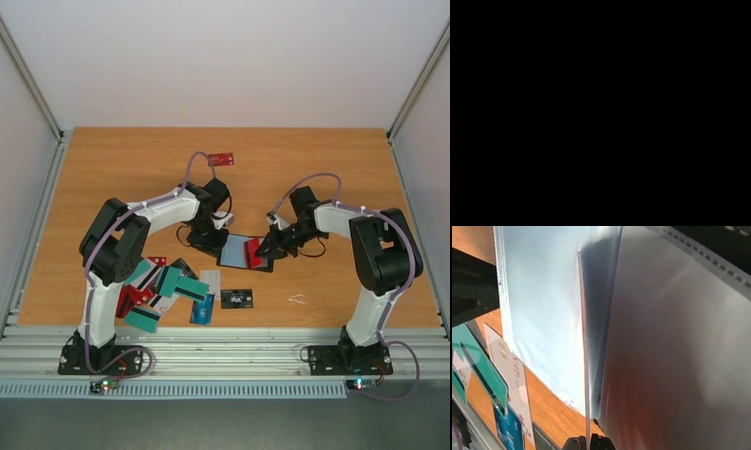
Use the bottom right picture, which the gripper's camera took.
Looking through the camera, point (474,382) is about 31 cm away.
Of point (588,249) and point (738,376), the more distant from the viewpoint is point (588,249).
Point (559,334) is farther from the camera than the lifted sleeve near (707,394) by 5 cm.
Measured point to point, the lifted sleeve near (707,394) and point (642,386) are 2 cm apart.
Between point (750,313) and point (666,417), the one closer to the camera is point (750,313).
As far as I can tell, point (642,386) is 10 cm from the camera.
The distance of point (559,334) from point (738,376) is about 7 cm.
